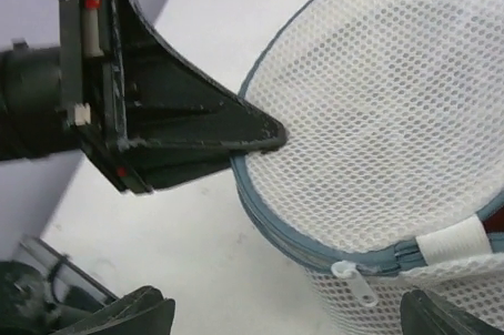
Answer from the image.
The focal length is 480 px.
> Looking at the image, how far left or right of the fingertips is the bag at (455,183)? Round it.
7 centimetres to the right
